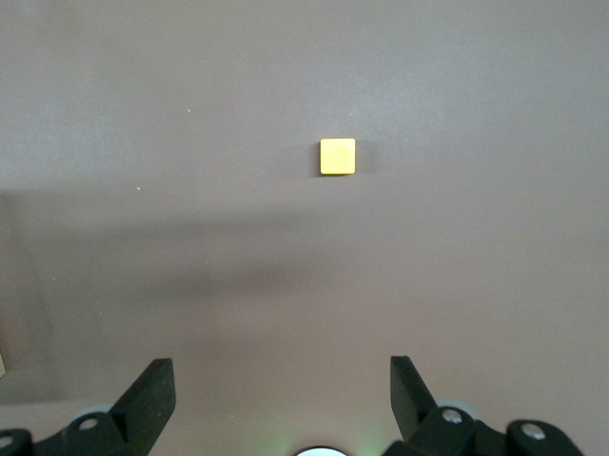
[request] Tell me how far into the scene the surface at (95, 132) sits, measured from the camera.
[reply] I'd say 59.0 cm.
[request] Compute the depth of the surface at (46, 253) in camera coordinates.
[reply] 63.4 cm.
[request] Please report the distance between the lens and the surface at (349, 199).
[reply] Approximately 59.4 cm.
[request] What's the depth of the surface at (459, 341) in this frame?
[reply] It's about 63.4 cm away.
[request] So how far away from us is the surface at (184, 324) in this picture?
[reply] Somewhere near 65.0 cm.
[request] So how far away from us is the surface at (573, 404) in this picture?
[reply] It's 64.7 cm away.
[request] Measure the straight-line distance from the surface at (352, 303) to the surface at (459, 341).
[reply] About 19.8 cm, straight-line.
